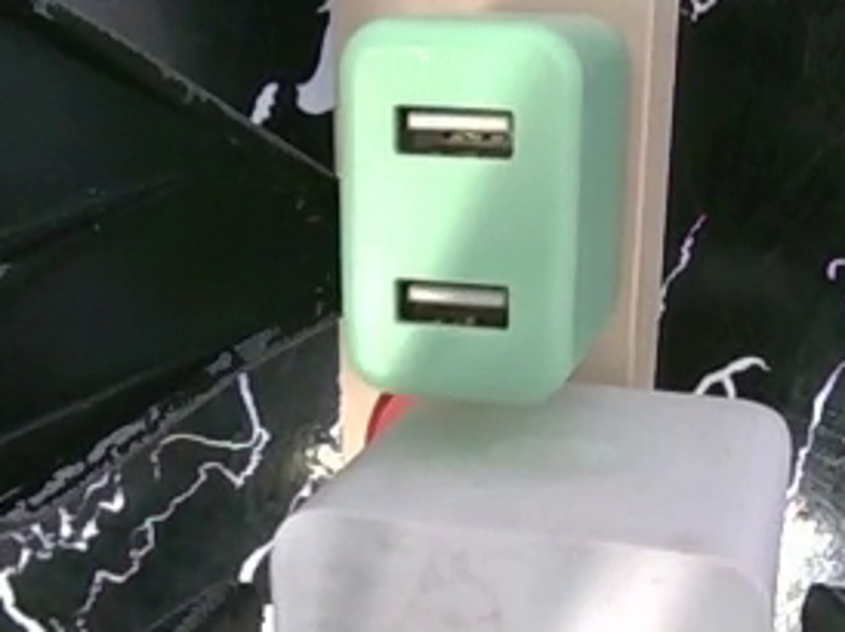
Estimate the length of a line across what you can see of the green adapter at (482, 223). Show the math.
True size ≈ 3.9 cm
Endpoints: (482, 16), (482, 399)
Apparent size = 399 − 16 = 383 px
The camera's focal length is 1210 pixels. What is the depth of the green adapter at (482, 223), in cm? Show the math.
Depth = focal length × true size ÷ apparent size = 1210 × 3.9 ÷ 383 = 12.3 cm
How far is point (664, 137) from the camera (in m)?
0.178
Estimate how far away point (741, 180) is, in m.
0.193
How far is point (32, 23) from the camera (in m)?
0.122
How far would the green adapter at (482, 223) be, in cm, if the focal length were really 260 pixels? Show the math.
Depth = focal length × true size ÷ apparent size = 260 × 3.9 ÷ 383 = 2.6 cm
